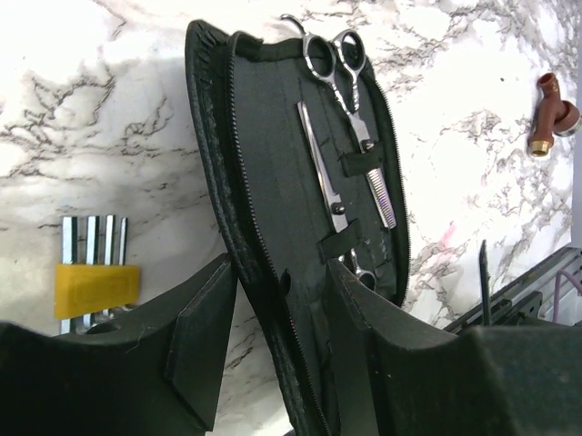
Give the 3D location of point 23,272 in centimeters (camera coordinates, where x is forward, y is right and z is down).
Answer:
(14.3, -11.0, 2.1)

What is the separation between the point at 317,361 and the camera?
0.23 meters

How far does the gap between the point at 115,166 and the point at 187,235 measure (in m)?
0.05

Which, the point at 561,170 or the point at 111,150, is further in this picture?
the point at 561,170

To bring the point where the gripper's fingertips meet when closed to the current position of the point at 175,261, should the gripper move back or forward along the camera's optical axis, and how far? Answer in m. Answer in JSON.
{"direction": "forward", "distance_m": 0.033}

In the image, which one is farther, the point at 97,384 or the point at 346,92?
the point at 346,92

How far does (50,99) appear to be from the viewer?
144mm

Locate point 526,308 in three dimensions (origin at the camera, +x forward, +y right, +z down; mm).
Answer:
(493, 325, 120)

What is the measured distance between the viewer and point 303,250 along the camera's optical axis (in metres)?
0.22

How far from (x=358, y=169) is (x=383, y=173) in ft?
0.09

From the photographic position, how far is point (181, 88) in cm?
17.7

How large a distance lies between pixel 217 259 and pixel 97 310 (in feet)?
0.21

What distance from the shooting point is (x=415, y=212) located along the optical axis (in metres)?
0.31

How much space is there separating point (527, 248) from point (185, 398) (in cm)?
54.1

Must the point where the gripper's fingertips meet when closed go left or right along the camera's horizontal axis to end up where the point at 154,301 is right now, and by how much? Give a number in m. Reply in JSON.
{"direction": "left", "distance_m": 0.031}

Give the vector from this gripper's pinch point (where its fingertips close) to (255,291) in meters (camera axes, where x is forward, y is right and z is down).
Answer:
(0.014, -0.011, 0.013)

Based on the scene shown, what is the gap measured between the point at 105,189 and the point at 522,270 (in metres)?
0.53

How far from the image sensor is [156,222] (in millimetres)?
175

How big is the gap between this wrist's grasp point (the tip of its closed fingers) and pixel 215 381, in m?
0.05

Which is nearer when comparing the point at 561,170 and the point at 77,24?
the point at 77,24

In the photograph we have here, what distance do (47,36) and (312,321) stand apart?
198 millimetres

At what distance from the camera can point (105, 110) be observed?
0.515 feet

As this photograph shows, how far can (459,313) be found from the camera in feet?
1.25

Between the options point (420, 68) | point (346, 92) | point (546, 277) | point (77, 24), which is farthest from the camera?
point (546, 277)

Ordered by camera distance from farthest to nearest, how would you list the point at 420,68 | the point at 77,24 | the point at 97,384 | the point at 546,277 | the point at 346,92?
the point at 546,277
the point at 420,68
the point at 346,92
the point at 77,24
the point at 97,384

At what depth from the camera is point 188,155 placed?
18.2 cm

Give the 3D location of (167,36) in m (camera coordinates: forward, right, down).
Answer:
(0.171, -0.061, -0.090)
